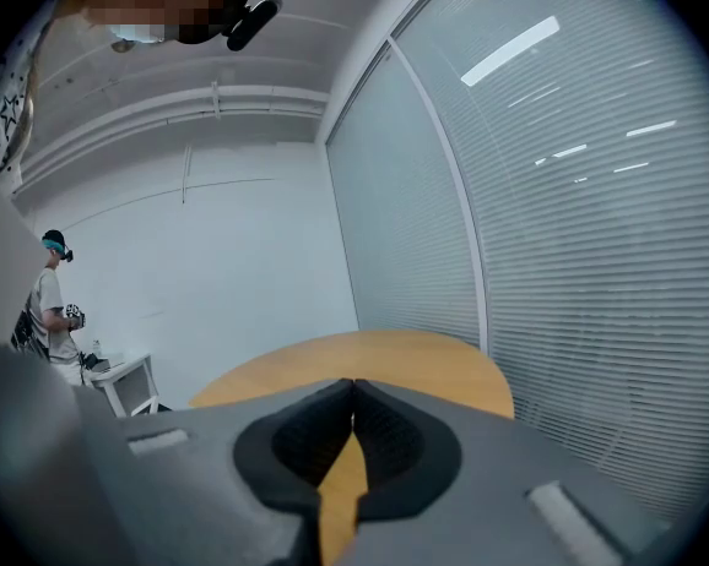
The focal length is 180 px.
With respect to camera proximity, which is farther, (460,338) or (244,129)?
(244,129)

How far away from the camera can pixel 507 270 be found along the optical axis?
0.517m

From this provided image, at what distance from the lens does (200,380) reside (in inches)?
48.11

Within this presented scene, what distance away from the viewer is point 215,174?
1.424 meters

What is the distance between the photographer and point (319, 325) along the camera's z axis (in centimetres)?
165.7

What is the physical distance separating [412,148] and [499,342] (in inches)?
36.83

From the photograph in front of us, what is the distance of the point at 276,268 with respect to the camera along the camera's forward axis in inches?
61.99

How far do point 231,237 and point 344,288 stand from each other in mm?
1130

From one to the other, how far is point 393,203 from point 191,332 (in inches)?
72.36

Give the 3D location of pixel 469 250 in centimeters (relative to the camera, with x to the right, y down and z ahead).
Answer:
(44.0, -12.7, 64.1)

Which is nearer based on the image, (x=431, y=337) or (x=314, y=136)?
(x=431, y=337)

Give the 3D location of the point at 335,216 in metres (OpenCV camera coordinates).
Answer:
(-0.176, -0.620, 1.656)

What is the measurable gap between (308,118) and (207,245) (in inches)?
77.82

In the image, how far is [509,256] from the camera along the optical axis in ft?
1.650

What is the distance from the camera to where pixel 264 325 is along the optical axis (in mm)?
1488

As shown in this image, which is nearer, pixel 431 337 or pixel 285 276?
pixel 431 337

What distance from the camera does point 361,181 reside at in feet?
3.998
